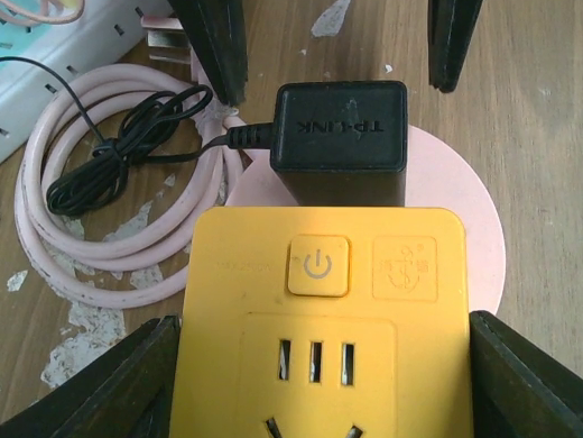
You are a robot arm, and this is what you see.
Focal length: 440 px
If the photo is revealed on screen with a downward wipe, which of the yellow plug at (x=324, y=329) or the black adapter shows up first?

the black adapter

Scanning the photo from top to bottom, do you reach the yellow plug before the black adapter?

no

